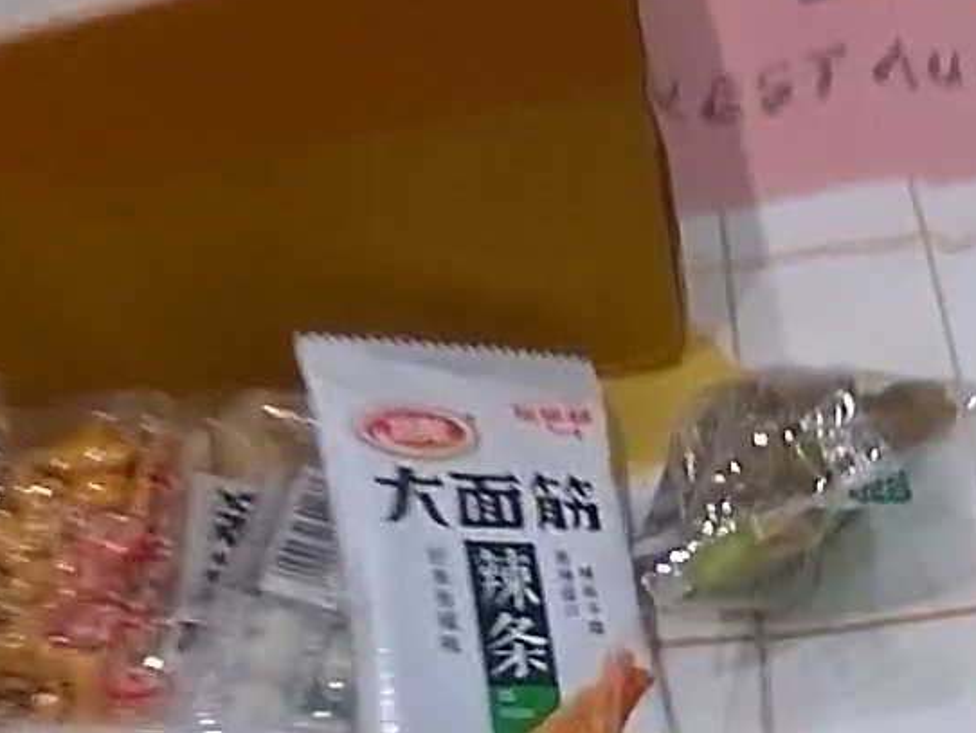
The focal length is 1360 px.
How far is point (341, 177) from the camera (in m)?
0.257
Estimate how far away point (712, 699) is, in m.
0.246
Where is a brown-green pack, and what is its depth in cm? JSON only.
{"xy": [804, 481], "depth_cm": 22.3}
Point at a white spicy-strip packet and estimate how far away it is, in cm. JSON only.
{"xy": [506, 679], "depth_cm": 23.0}
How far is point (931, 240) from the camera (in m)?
0.300
